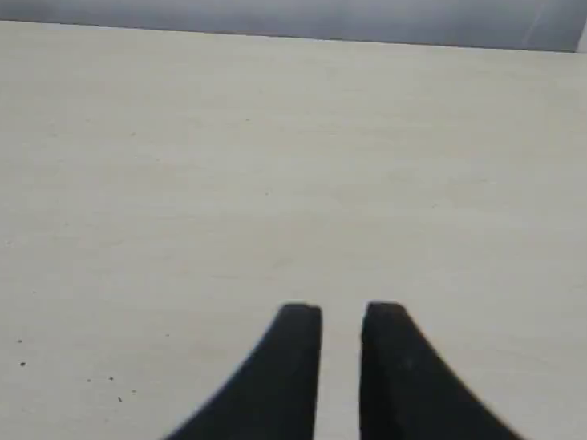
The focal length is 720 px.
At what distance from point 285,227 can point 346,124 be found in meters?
0.143

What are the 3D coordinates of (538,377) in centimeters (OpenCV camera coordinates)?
(11.9, 7.6, 34.6)

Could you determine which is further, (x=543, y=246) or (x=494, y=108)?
(x=494, y=108)

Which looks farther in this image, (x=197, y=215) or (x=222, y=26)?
(x=222, y=26)

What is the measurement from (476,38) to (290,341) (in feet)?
2.120

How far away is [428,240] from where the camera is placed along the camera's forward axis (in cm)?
43.0

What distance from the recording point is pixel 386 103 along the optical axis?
57.7 cm

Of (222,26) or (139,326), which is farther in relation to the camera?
(222,26)

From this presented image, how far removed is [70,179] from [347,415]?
247 millimetres

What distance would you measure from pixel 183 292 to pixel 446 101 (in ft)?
1.002

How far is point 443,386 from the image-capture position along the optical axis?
0.287 ft

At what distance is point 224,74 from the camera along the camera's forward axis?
60.5 cm

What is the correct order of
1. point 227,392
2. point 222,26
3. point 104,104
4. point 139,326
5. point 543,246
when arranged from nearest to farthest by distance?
1. point 227,392
2. point 139,326
3. point 543,246
4. point 104,104
5. point 222,26

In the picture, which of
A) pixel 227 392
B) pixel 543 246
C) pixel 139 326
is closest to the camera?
pixel 227 392

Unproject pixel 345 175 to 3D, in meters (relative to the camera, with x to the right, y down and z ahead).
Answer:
(0.035, -0.030, 0.486)

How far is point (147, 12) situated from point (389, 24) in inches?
8.98

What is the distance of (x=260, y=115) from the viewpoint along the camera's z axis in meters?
0.551

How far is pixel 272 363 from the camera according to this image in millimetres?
93

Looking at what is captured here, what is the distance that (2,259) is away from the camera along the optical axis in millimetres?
400

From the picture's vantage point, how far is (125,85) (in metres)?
0.578

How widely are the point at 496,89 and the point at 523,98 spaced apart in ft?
0.081

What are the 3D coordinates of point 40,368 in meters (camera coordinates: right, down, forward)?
(-0.115, 0.068, 0.339)

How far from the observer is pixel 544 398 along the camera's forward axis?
0.335 meters
